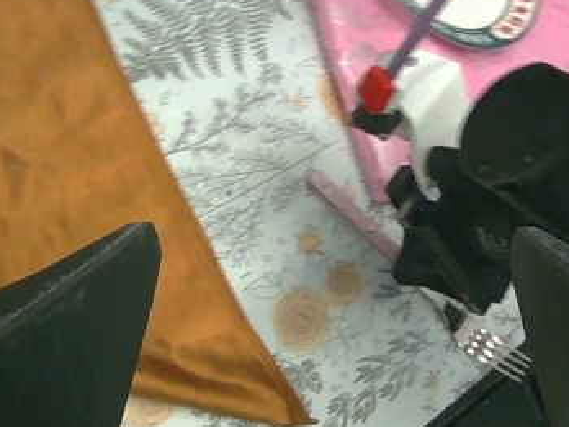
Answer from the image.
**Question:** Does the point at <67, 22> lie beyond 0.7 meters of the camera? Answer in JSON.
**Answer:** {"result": false}

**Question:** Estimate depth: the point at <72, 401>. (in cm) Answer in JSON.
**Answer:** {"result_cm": 11.0}

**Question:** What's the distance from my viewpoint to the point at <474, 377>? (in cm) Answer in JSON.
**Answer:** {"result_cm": 47.8}

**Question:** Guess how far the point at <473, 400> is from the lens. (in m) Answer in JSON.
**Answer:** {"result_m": 0.474}

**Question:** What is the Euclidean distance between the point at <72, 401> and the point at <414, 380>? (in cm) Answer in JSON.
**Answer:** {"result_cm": 37.9}

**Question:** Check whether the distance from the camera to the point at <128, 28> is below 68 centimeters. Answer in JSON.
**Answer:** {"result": true}

